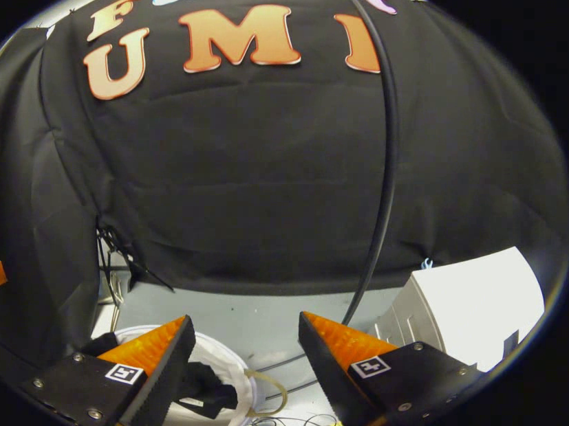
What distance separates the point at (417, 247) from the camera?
Close to 978 millimetres.
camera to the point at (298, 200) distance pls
Roughly 785 millimetres from the viewpoint.
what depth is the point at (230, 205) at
I'd estimate 773 millimetres.
